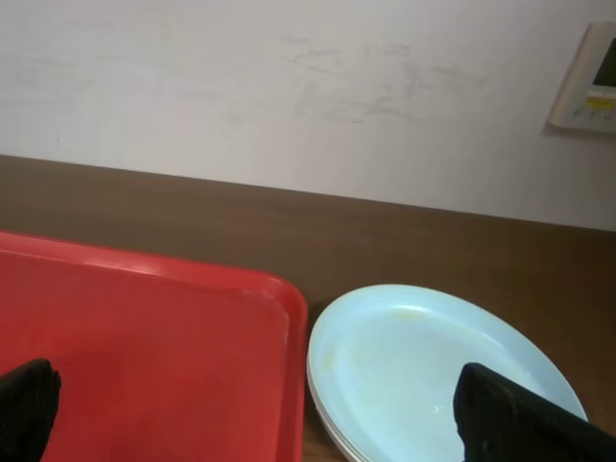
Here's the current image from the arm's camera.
Are my finger tips less than 20 centimetres off from the plate at (399, 334)?
Answer:
no
Are my finger tips less than 20 centimetres off from the tray at (168, 334)?
Answer:
no
